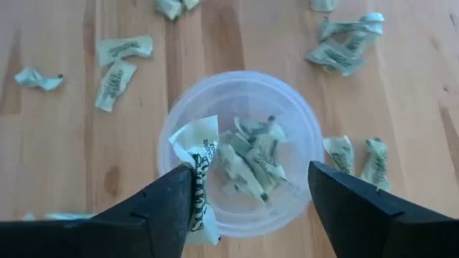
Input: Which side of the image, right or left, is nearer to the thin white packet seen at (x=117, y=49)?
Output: left
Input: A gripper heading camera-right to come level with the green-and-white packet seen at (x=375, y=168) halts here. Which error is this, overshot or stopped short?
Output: stopped short
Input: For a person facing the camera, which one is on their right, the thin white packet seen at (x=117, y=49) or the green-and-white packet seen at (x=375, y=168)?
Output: the thin white packet
